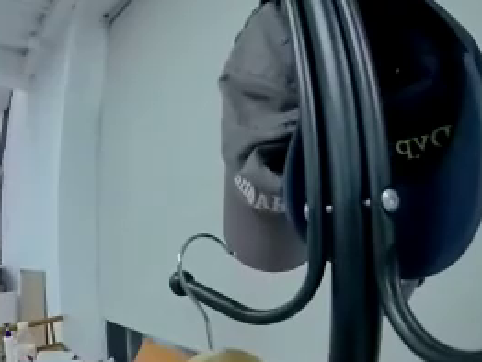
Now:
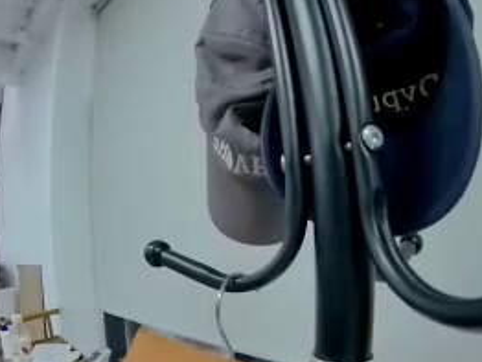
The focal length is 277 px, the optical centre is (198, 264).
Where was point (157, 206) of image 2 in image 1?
[165, 220]
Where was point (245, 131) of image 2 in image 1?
[268, 172]
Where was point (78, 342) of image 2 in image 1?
[80, 350]
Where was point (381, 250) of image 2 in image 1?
[392, 302]
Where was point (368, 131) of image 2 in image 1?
[387, 194]
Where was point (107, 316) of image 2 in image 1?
[110, 325]
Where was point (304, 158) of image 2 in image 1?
[325, 208]
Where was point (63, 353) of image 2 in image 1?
[66, 361]
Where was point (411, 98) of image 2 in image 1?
[422, 147]
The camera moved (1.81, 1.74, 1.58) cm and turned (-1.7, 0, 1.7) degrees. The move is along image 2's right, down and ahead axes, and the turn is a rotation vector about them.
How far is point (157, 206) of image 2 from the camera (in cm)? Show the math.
Match in image 1: (165, 220)
Lens distortion: small
Without the rotation = (165, 220) rotated by (1.7, 0, -1.7) degrees = (163, 213)
Disparity in y = 213 - 206 = 7 px, too small to triangulate
Depth by eye ≈ 97.0 cm
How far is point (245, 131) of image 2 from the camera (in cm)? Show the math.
Match in image 1: (268, 172)
Lens distortion: too large to triangulate
Depth by eye ≈ 18.9 cm
